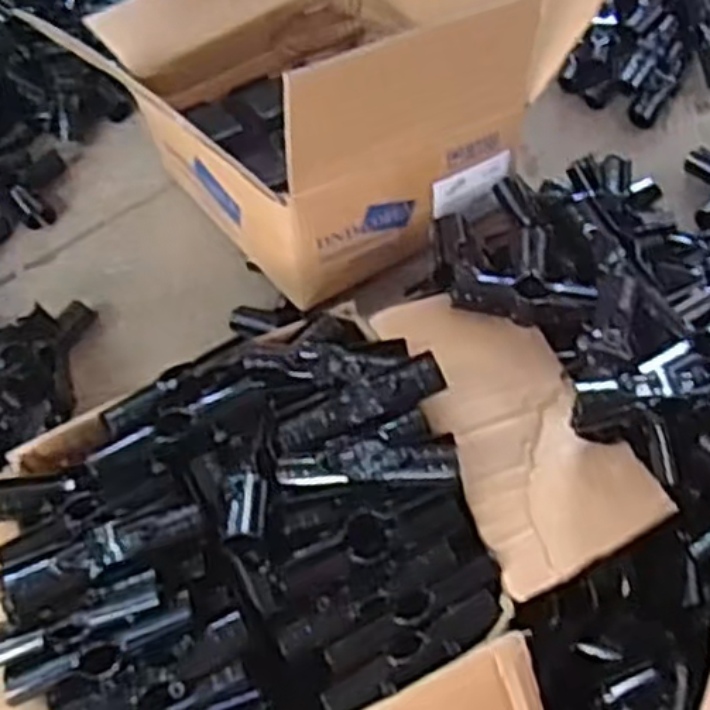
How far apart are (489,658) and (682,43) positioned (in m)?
0.786

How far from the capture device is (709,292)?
792 millimetres

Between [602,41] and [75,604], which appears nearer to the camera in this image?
[75,604]

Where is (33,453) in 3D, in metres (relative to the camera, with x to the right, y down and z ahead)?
(-0.255, 0.075, 0.792)

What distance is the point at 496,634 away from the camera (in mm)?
675

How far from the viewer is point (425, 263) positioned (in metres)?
0.957

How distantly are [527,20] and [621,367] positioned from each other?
330mm

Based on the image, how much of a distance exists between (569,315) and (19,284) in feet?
2.029

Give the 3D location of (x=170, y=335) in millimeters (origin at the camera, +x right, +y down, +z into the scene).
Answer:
(-190, -23, 1006)

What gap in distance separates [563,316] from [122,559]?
15.60 inches

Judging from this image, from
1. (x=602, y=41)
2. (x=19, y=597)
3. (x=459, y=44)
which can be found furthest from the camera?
(x=602, y=41)

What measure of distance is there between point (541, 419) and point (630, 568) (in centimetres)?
12.9

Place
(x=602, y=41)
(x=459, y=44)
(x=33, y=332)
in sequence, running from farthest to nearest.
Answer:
(x=602, y=41)
(x=33, y=332)
(x=459, y=44)

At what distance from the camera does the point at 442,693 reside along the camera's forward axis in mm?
672

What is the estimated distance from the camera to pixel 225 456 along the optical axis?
29.09 inches

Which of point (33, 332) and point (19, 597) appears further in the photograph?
point (33, 332)

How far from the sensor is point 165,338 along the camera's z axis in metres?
1.004

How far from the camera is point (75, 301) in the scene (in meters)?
1.013

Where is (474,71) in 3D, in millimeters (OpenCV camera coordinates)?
(111, -261, 844)

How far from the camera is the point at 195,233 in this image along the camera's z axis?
1.068 metres

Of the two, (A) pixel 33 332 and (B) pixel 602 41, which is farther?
(B) pixel 602 41

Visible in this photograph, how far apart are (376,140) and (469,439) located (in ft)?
0.921

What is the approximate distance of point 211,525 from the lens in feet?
2.314
